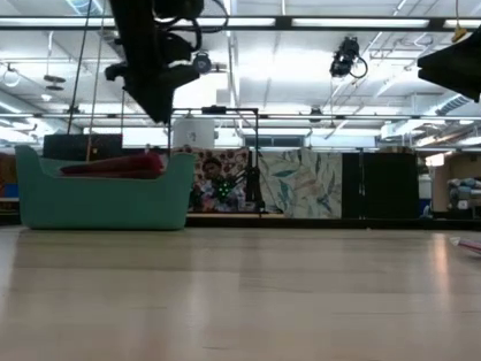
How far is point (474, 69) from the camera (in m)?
0.413
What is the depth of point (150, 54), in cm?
54.9
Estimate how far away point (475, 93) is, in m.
0.452
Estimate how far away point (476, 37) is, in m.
0.420
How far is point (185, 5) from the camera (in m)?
0.558
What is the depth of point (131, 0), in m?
0.511
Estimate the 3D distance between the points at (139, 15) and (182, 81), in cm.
10.9
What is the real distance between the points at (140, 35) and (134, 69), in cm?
5.2
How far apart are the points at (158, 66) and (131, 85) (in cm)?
6.4
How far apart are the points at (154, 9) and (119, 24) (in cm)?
6.4
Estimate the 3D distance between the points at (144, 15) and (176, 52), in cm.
7.5
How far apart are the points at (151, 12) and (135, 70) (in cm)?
8.6
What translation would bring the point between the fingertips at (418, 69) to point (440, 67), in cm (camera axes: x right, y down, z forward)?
0.9, 0.6, -3.4
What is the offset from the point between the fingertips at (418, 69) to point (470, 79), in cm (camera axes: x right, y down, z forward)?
5.6, 1.7, -1.5
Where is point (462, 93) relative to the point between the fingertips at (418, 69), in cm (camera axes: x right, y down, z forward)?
5.1, 3.2, -0.7
